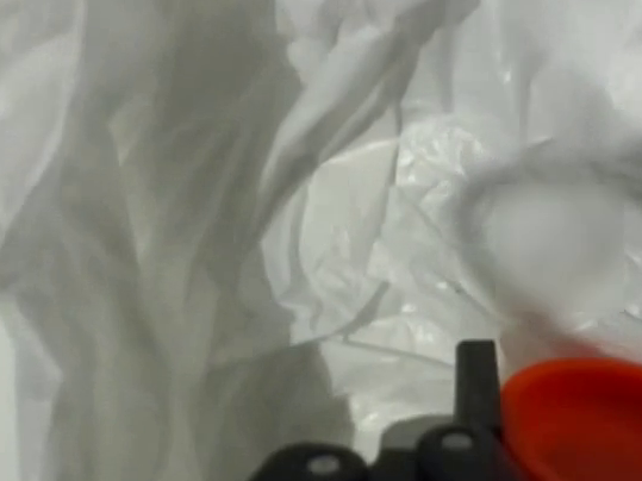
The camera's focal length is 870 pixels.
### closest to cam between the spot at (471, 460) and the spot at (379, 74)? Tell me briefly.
Going with the spot at (471, 460).

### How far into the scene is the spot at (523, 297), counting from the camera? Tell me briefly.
That's 16.8cm.

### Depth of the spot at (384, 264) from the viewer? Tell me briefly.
That's 17.6cm.

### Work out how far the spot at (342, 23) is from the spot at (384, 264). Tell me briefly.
They're about 4.7cm apart.

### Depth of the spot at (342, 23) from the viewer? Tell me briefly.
Roughly 16.4cm from the viewpoint.

